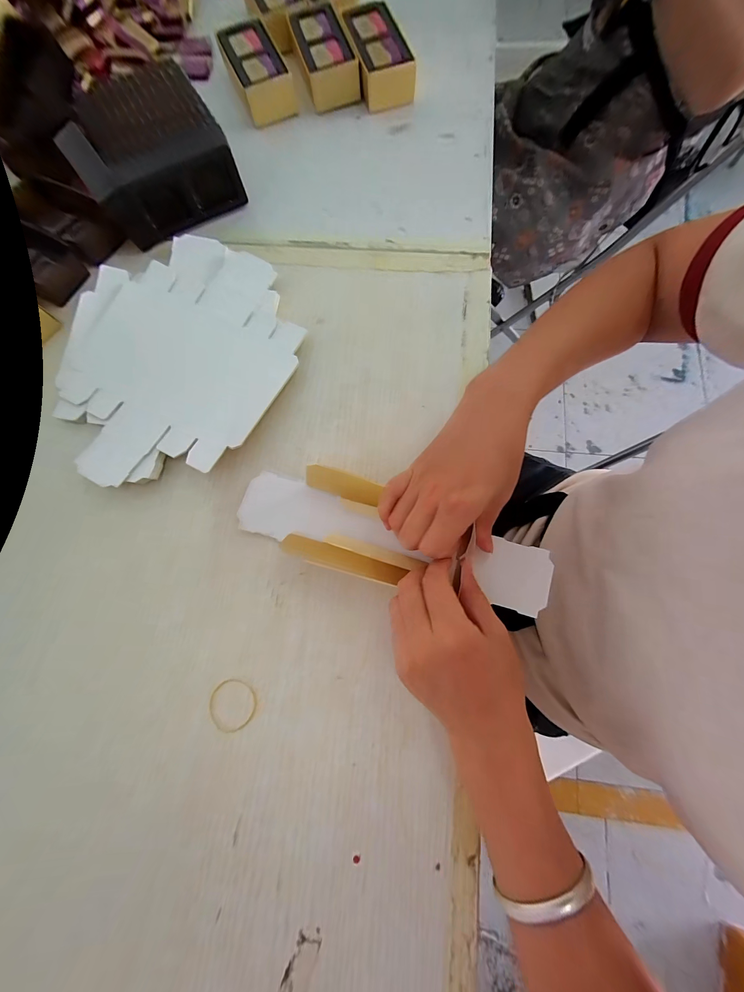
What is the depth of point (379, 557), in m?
0.235
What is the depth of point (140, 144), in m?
0.296
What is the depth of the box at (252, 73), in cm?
36.8
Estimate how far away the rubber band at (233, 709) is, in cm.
23.7
